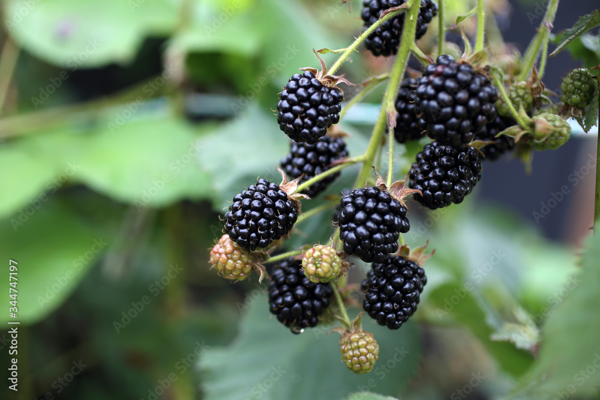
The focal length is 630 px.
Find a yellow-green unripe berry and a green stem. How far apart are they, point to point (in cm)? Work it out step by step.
Yellow-green unripe berry: at (359, 351), depth ≈ 18.3 cm
Green stem: at (360, 41), depth ≈ 18.4 cm
Offset across the image ≈ 9.0 cm
Depth offset = 18.4 - 18.3 = 0.1 cm
Distance = √(offset across the image² + depth offset²) = √(9.0² + 0.1²) = 9.0 cm
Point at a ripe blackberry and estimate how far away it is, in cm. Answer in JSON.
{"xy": [454, 101], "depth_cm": 16.7}
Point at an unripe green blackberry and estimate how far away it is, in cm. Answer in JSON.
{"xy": [230, 259], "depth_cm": 18.7}
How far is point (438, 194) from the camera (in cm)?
18.1
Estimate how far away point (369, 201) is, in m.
0.176
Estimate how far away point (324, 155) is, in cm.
21.0
